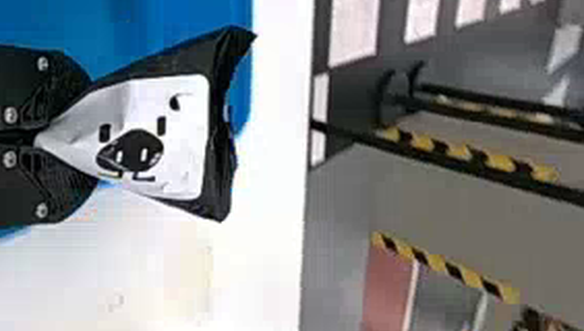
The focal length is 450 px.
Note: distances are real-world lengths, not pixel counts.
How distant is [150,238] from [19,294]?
10.9 cm

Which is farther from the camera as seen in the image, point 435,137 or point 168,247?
point 435,137

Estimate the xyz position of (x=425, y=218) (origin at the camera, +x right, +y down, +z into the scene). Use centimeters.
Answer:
(70.8, 28.0, 253.6)

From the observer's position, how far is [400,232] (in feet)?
8.741

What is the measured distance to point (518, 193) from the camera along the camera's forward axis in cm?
220.5

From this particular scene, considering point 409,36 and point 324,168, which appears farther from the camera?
point 409,36

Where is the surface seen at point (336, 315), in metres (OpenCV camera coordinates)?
(0.254, 0.892, 2.779)

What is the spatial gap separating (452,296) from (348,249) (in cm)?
282.0

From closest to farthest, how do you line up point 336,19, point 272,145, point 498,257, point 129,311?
point 129,311 → point 272,145 → point 336,19 → point 498,257

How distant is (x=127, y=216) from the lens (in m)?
0.351

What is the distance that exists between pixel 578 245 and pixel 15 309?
2330mm

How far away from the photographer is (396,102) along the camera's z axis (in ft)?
8.017

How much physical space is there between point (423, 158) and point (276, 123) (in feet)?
3.999

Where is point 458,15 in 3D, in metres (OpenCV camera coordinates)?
(1.070, -0.979, 2.981)

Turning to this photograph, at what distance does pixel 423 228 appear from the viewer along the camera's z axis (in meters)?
2.563

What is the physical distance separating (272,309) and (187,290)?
17.1 cm

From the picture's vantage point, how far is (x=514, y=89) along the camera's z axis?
4732 mm

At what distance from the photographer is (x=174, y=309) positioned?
0.432 m

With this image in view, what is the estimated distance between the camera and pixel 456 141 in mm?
2404

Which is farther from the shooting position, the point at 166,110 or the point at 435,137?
the point at 435,137

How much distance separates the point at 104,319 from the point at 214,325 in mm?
152

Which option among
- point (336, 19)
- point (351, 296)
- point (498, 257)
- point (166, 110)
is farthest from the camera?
point (351, 296)

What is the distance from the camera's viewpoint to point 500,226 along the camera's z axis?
2.306m
